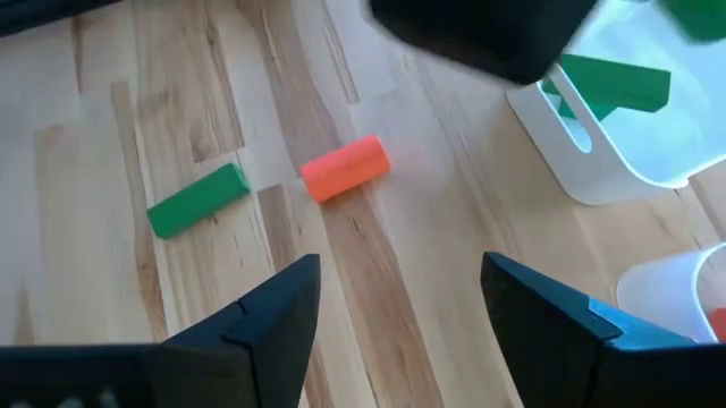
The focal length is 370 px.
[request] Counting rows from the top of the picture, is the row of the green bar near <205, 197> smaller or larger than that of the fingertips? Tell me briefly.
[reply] The row number is smaller for the green bar near <205, 197>.
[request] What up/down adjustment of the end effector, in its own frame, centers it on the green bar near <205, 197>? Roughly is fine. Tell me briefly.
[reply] Move 4 cm down.
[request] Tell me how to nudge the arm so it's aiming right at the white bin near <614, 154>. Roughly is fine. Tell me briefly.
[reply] Approximately 13 cm to the right and 1 cm up.
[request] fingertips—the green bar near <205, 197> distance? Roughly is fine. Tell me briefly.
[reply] Close to 22 cm.
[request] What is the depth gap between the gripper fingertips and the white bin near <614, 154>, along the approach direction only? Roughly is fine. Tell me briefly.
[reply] The white bin near <614, 154>: 11 cm.
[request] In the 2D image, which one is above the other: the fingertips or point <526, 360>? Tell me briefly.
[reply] The fingertips appear above point <526, 360> in the 2D image.
